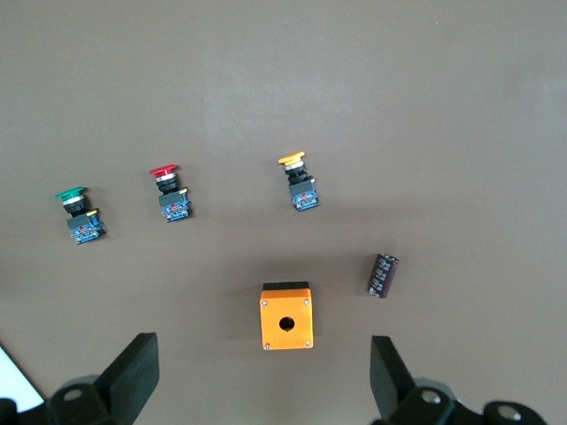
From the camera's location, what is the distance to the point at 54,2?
19.57 inches

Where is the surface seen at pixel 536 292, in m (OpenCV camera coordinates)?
(0.401, 0.127, 0.559)

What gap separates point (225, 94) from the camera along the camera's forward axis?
0.515m

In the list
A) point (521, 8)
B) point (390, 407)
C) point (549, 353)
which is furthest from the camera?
point (549, 353)

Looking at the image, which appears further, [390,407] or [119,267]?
[119,267]

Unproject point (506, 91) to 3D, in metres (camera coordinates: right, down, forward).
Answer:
(0.319, -0.174, 0.507)

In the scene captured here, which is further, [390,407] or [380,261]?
[380,261]

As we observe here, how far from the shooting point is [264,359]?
58.7cm

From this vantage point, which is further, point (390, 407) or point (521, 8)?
point (521, 8)

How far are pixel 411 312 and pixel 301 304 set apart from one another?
0.629 ft

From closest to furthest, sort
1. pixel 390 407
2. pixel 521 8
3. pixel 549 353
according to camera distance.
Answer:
1. pixel 390 407
2. pixel 521 8
3. pixel 549 353

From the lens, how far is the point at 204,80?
0.512 meters

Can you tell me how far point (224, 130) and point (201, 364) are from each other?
0.375 metres

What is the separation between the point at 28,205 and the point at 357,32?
543 millimetres

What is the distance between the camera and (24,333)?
0.585 meters

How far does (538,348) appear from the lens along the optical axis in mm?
576

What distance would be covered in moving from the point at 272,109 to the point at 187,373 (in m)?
0.442

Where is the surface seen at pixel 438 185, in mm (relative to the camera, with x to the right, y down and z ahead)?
(230, -40, 532)

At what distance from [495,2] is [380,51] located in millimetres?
168

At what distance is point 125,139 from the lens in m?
0.528

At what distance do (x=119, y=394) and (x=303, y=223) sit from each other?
1.437 feet

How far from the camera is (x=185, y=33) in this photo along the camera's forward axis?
19.73 inches

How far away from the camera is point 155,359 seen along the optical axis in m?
0.149
